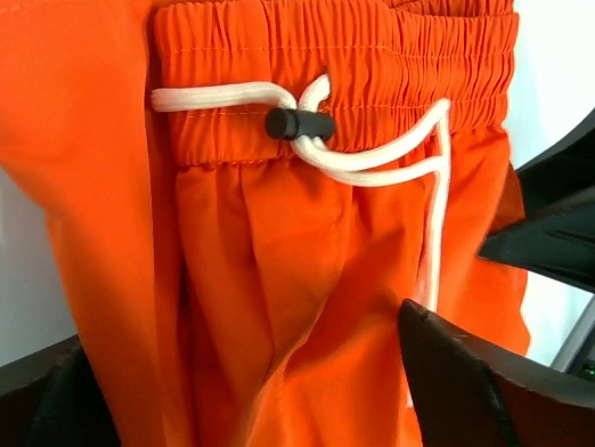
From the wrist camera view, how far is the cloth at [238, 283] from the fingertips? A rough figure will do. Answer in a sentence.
From the end effector fingertips to the cloth it is 24 millimetres.
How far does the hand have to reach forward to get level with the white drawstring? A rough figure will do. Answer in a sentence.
Looking down the gripper's axis, the fingertips are behind the white drawstring by 27 millimetres.
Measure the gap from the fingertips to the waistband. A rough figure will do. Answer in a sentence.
Measured at the fingertips, my distance to the waistband is 97 millimetres.
